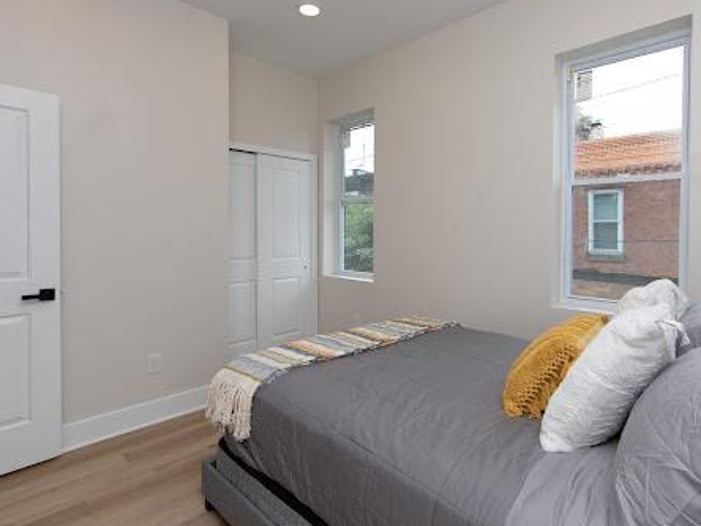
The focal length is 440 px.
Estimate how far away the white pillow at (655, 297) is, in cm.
171.7
